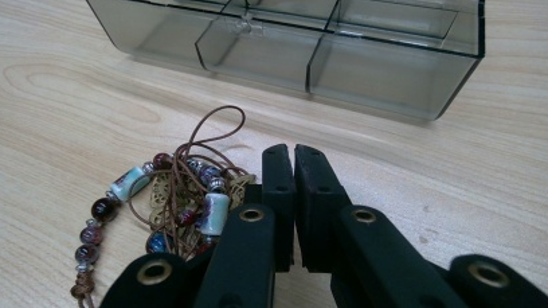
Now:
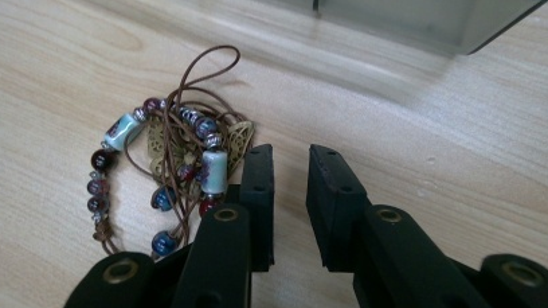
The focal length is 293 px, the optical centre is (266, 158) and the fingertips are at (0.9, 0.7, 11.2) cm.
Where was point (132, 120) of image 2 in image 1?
[141, 171]
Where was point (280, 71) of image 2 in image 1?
[279, 138]
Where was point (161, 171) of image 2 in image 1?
[160, 221]
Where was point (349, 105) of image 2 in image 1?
[343, 163]
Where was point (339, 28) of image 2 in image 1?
[328, 107]
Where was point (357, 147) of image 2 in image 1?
[357, 198]
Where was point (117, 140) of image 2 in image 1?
[122, 190]
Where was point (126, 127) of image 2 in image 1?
[134, 177]
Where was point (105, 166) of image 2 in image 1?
[104, 213]
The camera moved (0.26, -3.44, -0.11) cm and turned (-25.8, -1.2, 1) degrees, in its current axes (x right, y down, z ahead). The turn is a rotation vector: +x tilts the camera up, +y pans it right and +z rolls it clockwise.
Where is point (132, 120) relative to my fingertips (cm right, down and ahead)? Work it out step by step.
In image 1: (141, 171)
Lens distortion: small
With the camera's turn undone = (141, 171) rotated by (25.8, 1.2, -1) degrees = (137, 35)
Shift in y = 35 - 120 = -85 px
Pixels from centre = 35 - 158 = -123 px
Depth = (focal length * move down - pixels from centre * move ahead) / shift = (293 * (-3.44) - (-123) * (-0.11)) / (-85) = (-1007.92 - 13.53) / (-85) = -1021.45 / (-85) = 12.0 cm
Right of the camera = (x - centre x) * depth / focal length = (132 - 266) * 12.0 / 293 = -5.5 cm
Down from the camera = (y - centre y) * depth / focal length = (120 - 158) * 12.0 / 293 = -1.6 cm
Offset = (right, down, depth) - fingertips = (-5.5, -1.6, 12.0) - (0.9, 0.7, 11.2) = (-6.4, -2.3, 0.8) cm
Between the fingers? no
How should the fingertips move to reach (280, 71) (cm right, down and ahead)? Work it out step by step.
In image 1: (279, 138)
Lens distortion: small
With the camera's turn undone = (279, 138) rotated by (25.8, 1.2, -1) degrees = (286, -10)
Shift in y = -10 - 71 = -81 px
Pixels from centre = -10 - 158 = -168 px
Depth = (focal length * move down - pixels from centre * move ahead) / shift = (293 * (-3.44) - (-168) * (-0.11)) / (-81) = (-1007.92 - 18.48) / (-81) = -1026.4 / (-81) = 12.7 cm
Right of the camera = (x - centre x) * depth / focal length = (280 - 266) * 12.7 / 293 = 0.6 cm
Down from the camera = (y - centre y) * depth / focal length = (71 - 158) * 12.7 / 293 = -3.8 cm
Offset = (right, down, depth) - fingertips = (0.6, -3.8, 12.7) - (0.9, 0.7, 11.2) = (-0.3, -4.5, 1.5) cm
Between the fingers? no
